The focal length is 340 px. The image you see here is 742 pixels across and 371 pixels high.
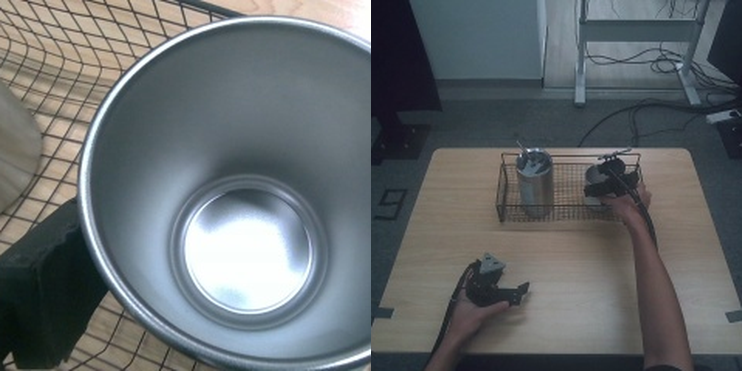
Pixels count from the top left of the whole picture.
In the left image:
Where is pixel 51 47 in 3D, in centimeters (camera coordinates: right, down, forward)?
(-8.8, -9.2, 23.8)

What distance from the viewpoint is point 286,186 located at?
0.119 meters

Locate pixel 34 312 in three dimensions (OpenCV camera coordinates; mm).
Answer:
(-27, 23, 65)

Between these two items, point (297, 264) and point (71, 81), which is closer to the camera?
point (297, 264)

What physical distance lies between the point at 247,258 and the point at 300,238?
21mm

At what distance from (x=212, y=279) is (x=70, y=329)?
0.055m

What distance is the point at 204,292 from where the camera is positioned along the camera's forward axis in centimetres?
11.5

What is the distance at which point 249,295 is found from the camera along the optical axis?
113 millimetres

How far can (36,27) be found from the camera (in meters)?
0.246

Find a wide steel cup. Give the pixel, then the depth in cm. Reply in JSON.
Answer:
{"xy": [271, 192], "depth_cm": 12.5}

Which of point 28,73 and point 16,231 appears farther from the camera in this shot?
point 28,73

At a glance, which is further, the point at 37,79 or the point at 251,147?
the point at 37,79

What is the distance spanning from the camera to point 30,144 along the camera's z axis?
0.190m

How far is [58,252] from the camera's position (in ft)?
0.223

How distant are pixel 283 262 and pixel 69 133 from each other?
0.149 m

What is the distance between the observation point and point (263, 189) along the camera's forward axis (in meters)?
0.126

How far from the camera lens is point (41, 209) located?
19.1 cm

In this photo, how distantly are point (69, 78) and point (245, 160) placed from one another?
156 millimetres
